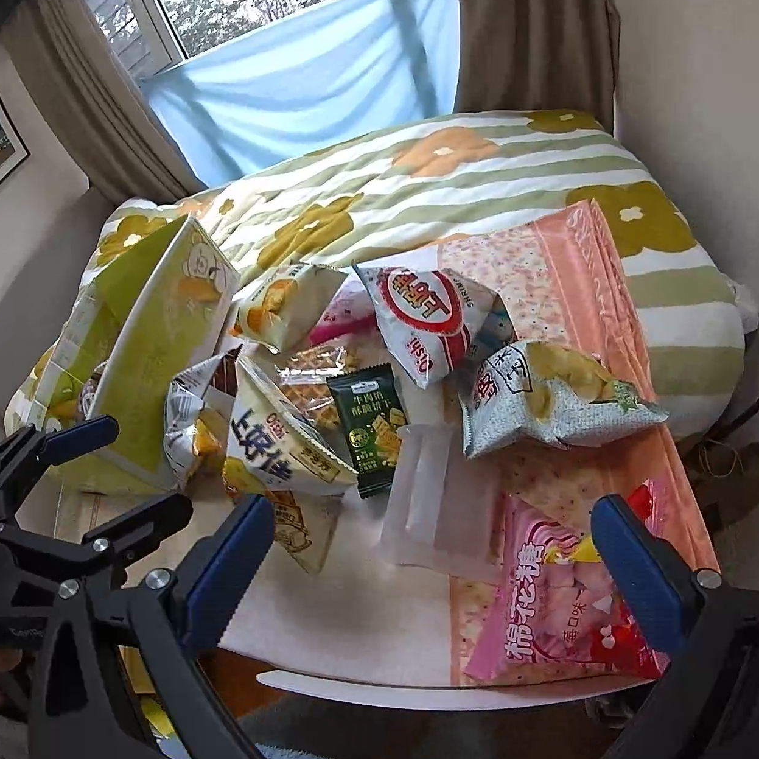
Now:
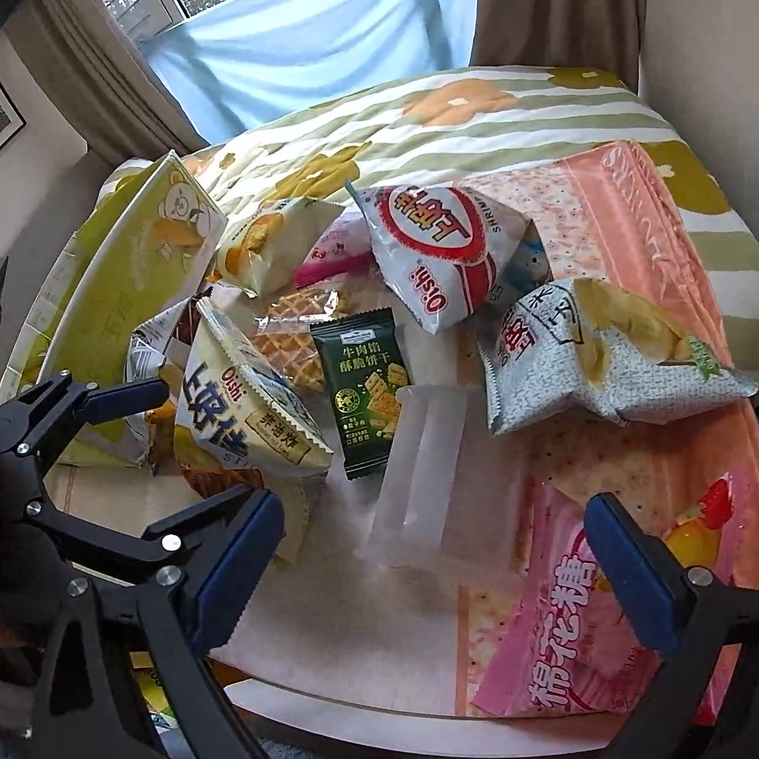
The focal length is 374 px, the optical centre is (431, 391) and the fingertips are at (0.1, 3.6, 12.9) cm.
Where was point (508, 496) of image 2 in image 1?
[484, 506]
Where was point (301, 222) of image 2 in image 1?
[312, 289]
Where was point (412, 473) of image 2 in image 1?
[411, 492]
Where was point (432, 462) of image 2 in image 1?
[426, 482]
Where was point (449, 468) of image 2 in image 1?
[439, 487]
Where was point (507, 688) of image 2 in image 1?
[491, 656]
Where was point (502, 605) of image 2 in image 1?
[484, 592]
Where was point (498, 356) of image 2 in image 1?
[473, 402]
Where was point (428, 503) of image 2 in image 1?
[424, 514]
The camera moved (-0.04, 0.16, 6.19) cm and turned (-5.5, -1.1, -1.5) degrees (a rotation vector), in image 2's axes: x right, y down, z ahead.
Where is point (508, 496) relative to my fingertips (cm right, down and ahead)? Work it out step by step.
Same point in image 1: (484, 506)
Lens distortion: too large to triangulate
Depth: about 17.9 cm
Right of the camera: about 3.9 cm
Down from the camera: about 5.2 cm
Offset = (right, down, depth) - fingertips = (3.9, 5.2, 17.9) - (0.1, 3.6, 12.9) = (3.8, 1.6, 5.0) cm
Is that point where the fingertips would close? no
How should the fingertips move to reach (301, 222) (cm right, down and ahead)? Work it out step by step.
Same point in image 1: (312, 289)
Lens distortion: too large to triangulate
Depth: about 26.0 cm
Right of the camera: about -10.2 cm
Down from the camera: about -13.3 cm
Offset = (right, down, depth) - fingertips = (-10.2, -13.3, 26.0) - (0.1, 3.6, 12.9) = (-10.3, -16.9, 13.1) cm
Is that point where the fingertips would close? no
